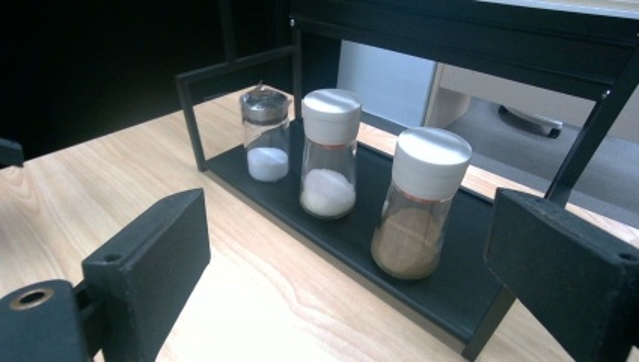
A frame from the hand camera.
distance camera the white-grain jar at (329, 154)
(1) 23.2 in (2) 7.7 in (3) 13.3 in
Answer: (3)
How long is the white-grain jar at (329, 154) from one end to the other?
(1) 5.9 in (2) 3.5 in
Answer: (1)
How wide is the white-grain jar at (329, 154), for grasping purposes?
(1) 1.1 in (2) 2.3 in
Answer: (2)
Roughly how far is the white-grain jar at (329, 154) from the brown-powder jar at (418, 204) in the actual scene?
(1) 2.0 in (2) 4.2 in (3) 0.9 in
Answer: (2)
which of the brown-powder jar at (418, 204) and the metal-capped jar at (265, 136) does the camera see from farther away
(1) the brown-powder jar (2) the metal-capped jar
Answer: (2)
